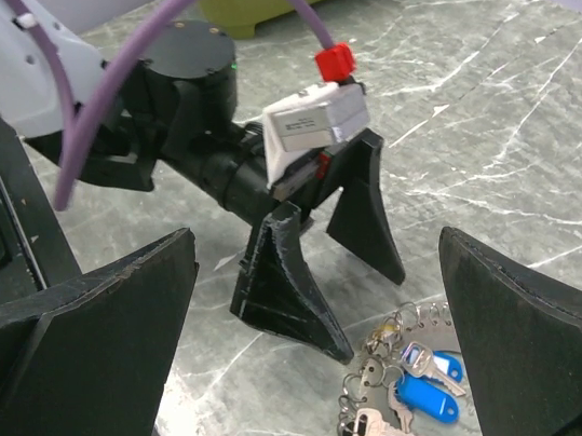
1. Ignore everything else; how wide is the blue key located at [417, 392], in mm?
20
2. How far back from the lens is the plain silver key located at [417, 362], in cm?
33.8
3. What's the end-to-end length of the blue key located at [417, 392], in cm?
4.9
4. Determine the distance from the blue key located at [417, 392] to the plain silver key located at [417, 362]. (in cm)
2.5
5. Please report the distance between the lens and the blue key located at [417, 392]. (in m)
0.319
